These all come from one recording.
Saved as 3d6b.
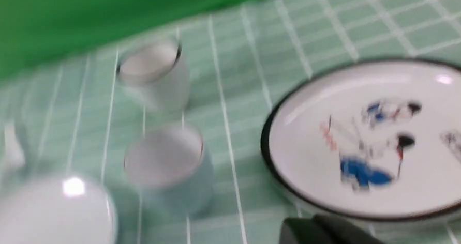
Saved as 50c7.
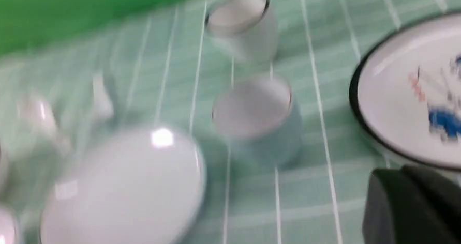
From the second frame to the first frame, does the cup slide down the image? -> yes
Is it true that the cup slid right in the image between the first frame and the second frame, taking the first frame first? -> yes
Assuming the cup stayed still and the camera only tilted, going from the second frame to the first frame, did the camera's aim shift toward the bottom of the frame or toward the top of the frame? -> toward the top of the frame
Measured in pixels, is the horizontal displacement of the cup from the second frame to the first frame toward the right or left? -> left
